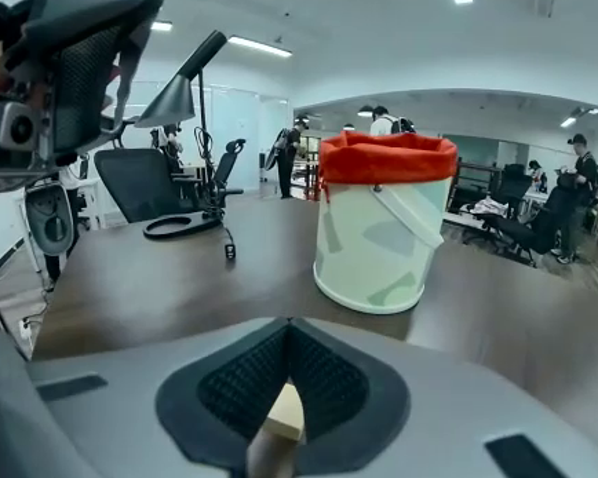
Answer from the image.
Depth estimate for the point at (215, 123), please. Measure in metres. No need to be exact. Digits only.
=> 3.8
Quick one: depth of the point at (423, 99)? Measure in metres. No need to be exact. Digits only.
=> 3.7
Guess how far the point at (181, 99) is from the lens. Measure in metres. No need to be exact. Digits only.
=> 0.4
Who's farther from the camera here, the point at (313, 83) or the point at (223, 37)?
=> point at (313, 83)
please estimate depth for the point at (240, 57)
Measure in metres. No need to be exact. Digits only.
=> 3.5
